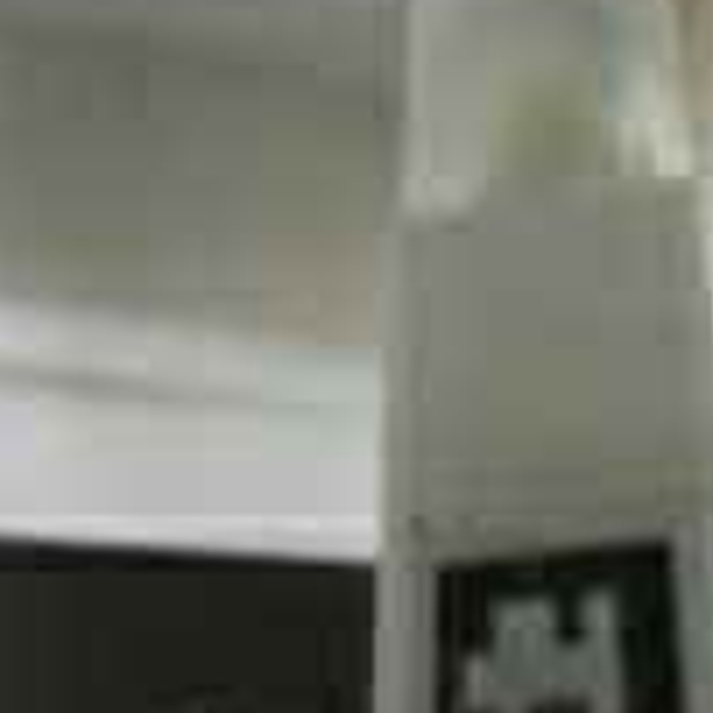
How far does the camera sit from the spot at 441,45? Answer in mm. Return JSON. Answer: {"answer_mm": 96}
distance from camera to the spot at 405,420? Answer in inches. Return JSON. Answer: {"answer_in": 3.3}
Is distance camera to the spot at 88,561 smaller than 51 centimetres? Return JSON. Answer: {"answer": true}
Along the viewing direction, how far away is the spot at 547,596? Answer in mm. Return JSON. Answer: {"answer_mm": 77}
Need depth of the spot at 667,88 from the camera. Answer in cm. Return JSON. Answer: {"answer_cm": 9.5}
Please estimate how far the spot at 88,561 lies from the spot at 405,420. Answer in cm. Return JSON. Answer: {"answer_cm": 15.4}
